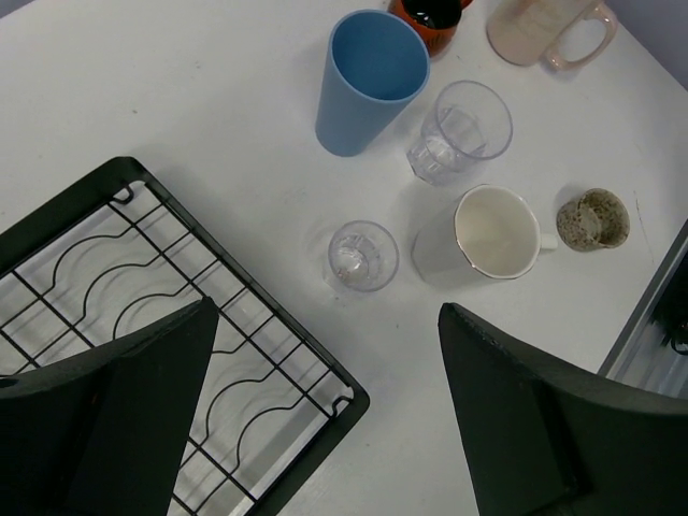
**Question:** With a left-right mirroring error, which side of the gripper would the mug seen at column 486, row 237 show up on in the camera image, left or right?
Options: left | right
**Answer:** left

**Question:** If you covered the half of the photo that does show the mug, which half would stay visible, right or left?
Options: right | left
**Answer:** left

**Question:** In a Cartesian frame with y pointing up over the image, would subtracting the y of the blue tumbler from the y of the mug give a positive or negative number?
Options: negative | positive
**Answer:** negative

